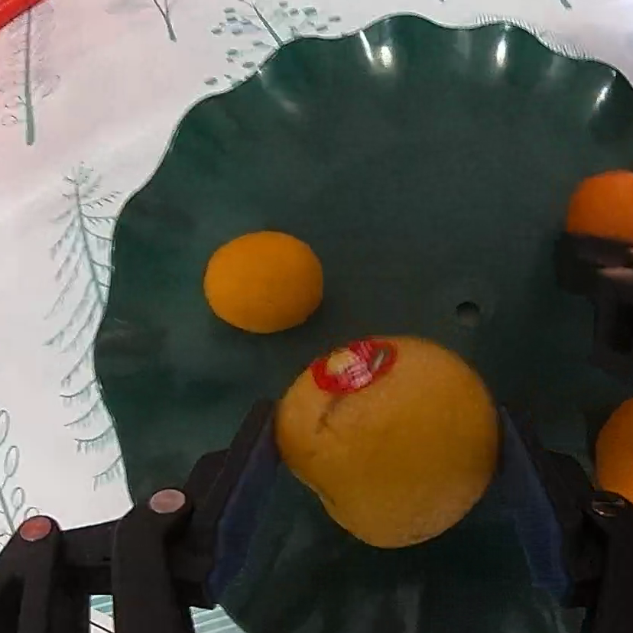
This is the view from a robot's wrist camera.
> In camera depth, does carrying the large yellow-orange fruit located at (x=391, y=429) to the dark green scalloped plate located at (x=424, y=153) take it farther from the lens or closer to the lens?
Farther
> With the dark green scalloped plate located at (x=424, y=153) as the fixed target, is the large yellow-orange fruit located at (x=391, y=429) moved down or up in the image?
Up
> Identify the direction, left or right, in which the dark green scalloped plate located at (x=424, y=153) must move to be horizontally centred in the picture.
Left
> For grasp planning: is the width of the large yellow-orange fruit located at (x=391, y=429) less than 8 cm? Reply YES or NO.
YES
